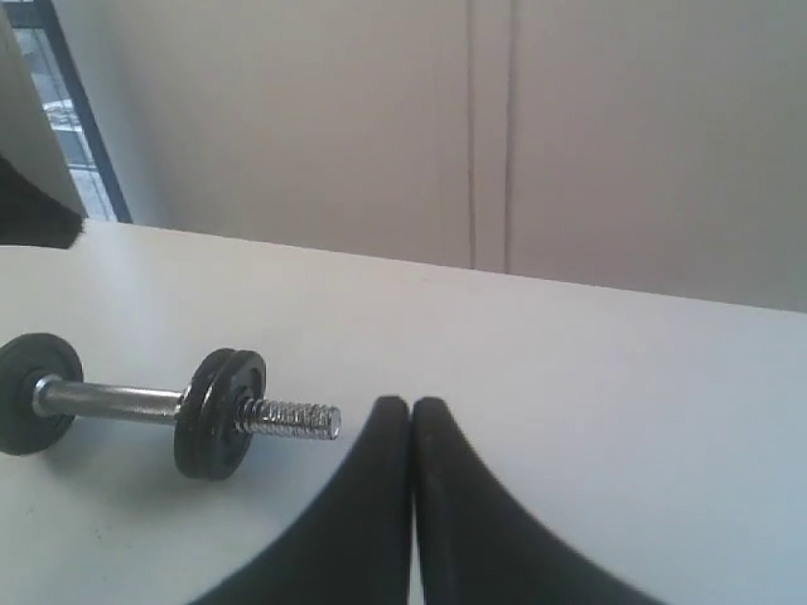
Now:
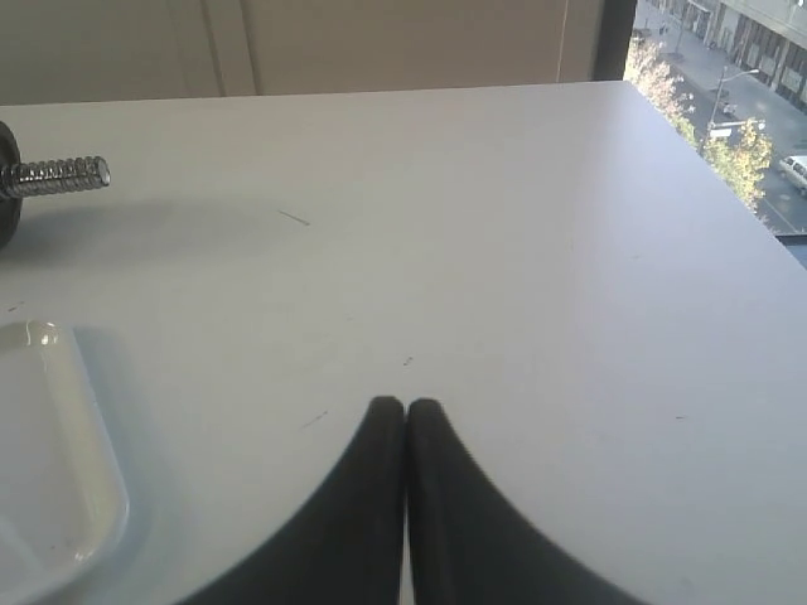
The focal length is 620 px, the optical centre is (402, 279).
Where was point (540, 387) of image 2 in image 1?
out of view
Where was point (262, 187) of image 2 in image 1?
[492, 455]
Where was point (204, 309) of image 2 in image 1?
out of view
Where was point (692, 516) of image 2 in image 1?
out of view
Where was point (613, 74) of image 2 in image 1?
out of view
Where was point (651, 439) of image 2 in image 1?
out of view
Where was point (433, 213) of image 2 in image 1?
[698, 582]
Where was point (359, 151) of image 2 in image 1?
[612, 419]
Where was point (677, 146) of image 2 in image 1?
out of view
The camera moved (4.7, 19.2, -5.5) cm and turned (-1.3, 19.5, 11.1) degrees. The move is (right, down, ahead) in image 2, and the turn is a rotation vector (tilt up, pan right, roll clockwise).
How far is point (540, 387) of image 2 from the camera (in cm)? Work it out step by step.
Same point in image 1: out of view, so can't triangulate
Depth ≈ 31.6 cm
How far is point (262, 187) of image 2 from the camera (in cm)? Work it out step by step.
Same point in image 1: (492, 455)
Lens distortion: small
Corrected for the turn = (492, 455) rotated by (1.3, -19.5, -11.1) degrees = (311, 440)
Disparity in y = 440 - 187 = 253 px
Pixels from centre = 440 - 279 = 161 px
Depth = (focal length * move down - pixels from centre * move ahead) / disparity = (620 * 19.2 - 161 * (-5.5)) / 253 = (11904 - (-885.5)) / 253 = 12789.5 / 253 = 50.6 cm
